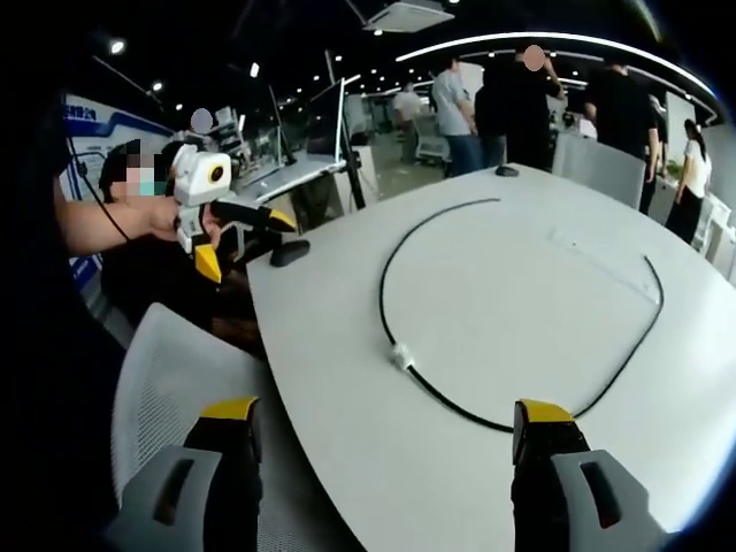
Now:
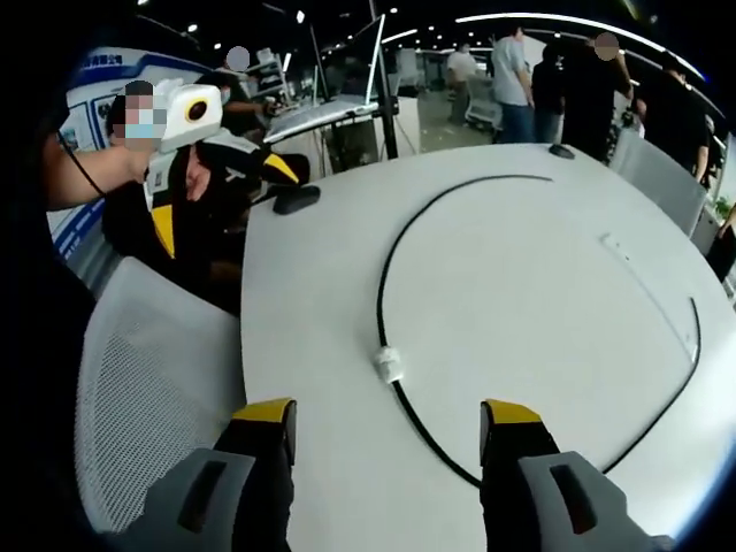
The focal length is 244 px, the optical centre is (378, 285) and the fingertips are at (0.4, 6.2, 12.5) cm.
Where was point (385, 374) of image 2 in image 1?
[400, 363]
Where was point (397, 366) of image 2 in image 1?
[406, 355]
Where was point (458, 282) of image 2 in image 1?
[439, 291]
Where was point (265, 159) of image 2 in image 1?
[269, 213]
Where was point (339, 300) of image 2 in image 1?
[350, 321]
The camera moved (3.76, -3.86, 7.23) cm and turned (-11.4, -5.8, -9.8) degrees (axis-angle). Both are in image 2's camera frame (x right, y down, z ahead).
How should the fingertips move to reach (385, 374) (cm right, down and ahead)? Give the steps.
Same point in image 1: (400, 363)
Lens distortion: small
Without the rotation = (400, 363) rotated by (11.4, 5.8, 9.8) degrees = (414, 317)
Disparity in y = 317 - 374 = -57 px
Pixels from centre = 317 - 285 = 32 px
Depth = (focal length × move down - pixels from centre × move ahead) / disparity = (244 × (-3.86) - 32 × 7.23) / (-57) = (-941.84 - 231.36) / (-57) = -1173.2 / (-57) = 20.6 cm
Right of the camera ≈ 0.6 cm
Down from the camera ≈ 7.8 cm
Offset = (right, down, depth) - fingertips = (0.6, 7.8, 20.6) - (0.4, 6.2, 12.5) = (0.2, 1.6, 8.1) cm
If I closed now, would that point be between the fingertips? no
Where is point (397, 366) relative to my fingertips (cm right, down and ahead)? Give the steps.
Same point in image 1: (406, 355)
Lens distortion: small
Without the rotation = (406, 355) rotated by (11.4, 5.8, 9.8) degrees = (422, 311)
Disparity in y = 311 - 366 = -55 px
Pixels from centre = 311 - 285 = 26 px
Depth = (focal length × move down - pixels from centre × move ahead) / disparity = (244 × (-3.86) - 26 × 7.23) / (-55) = (-941.84 - 187.98) / (-55) = -1129.82 / (-55) = 20.5 cm
Right of the camera ≈ 1.6 cm
Down from the camera ≈ 7.0 cm
Offset = (right, down, depth) - fingertips = (1.6, 7.0, 20.5) - (0.4, 6.2, 12.5) = (1.2, 0.8, 8.0) cm
If I closed now, would that point be between the fingertips? no
